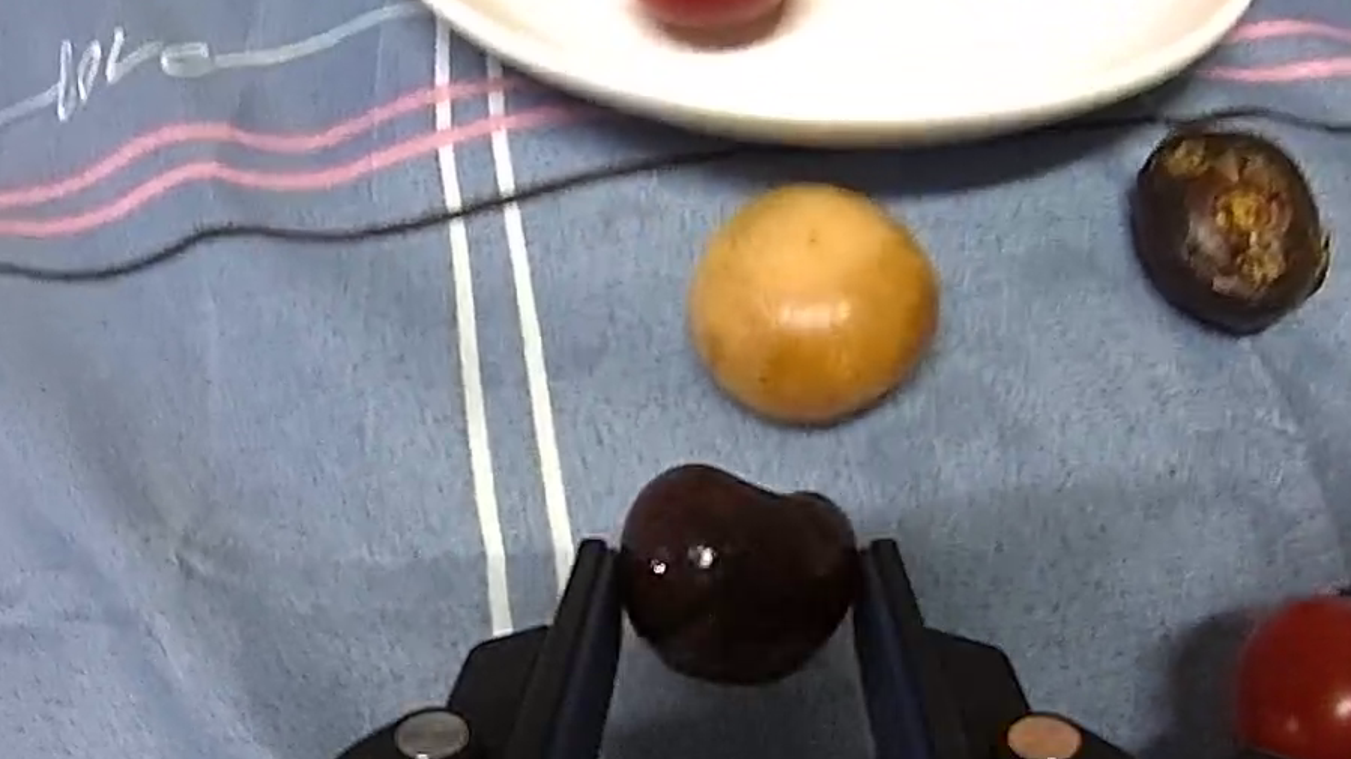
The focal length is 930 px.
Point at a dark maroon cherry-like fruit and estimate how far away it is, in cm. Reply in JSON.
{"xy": [738, 589], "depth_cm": 10.9}
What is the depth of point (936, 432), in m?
0.175
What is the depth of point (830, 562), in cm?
11.4
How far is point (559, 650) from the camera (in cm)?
9.4
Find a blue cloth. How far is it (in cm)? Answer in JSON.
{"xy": [134, 429], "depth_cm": 17.4}
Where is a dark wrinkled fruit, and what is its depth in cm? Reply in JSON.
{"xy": [1231, 248], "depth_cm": 17.0}
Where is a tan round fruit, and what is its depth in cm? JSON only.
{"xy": [813, 304], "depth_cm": 15.9}
